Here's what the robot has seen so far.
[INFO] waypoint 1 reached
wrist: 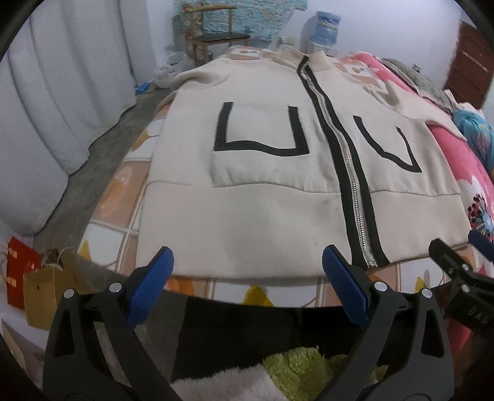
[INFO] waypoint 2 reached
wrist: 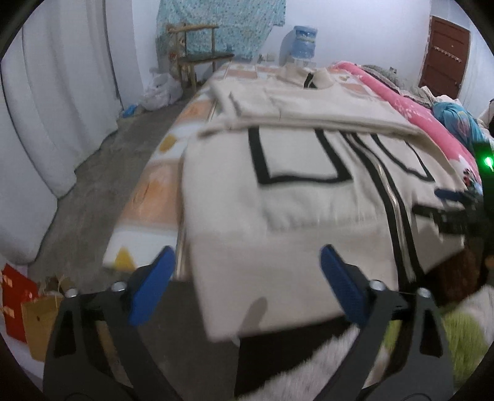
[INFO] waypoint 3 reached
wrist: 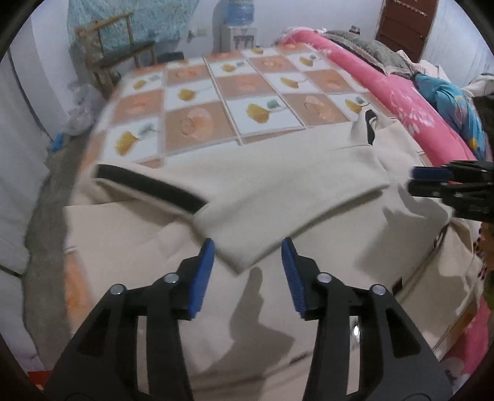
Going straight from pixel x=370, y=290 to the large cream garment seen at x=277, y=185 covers 11.0 centimetres.
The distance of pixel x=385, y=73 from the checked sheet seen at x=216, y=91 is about 53.1 centimetres.
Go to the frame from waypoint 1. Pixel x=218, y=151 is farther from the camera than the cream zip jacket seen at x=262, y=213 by 4.4 centimetres.
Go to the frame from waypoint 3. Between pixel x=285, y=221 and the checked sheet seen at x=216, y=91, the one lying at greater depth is the checked sheet seen at x=216, y=91.
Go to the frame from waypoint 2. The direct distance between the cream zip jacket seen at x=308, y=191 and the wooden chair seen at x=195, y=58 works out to 156.1 centimetres.
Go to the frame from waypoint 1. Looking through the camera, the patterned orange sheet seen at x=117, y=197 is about 19.5 centimetres away.
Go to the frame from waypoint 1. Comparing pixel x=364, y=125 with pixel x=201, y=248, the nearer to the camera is pixel x=201, y=248.
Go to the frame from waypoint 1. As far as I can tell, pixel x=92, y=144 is 98.3 centimetres from the camera.
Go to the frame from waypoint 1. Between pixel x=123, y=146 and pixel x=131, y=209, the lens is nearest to pixel x=131, y=209.
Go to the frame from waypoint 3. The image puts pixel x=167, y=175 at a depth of 14.8 centimetres.
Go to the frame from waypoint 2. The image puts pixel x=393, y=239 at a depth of 16.3 centimetres.
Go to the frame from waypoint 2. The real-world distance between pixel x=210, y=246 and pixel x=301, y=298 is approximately 8.9 centimetres.
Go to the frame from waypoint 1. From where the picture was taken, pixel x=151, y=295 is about 7.5 centimetres away.
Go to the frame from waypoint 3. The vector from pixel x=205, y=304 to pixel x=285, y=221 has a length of 8.7 centimetres.
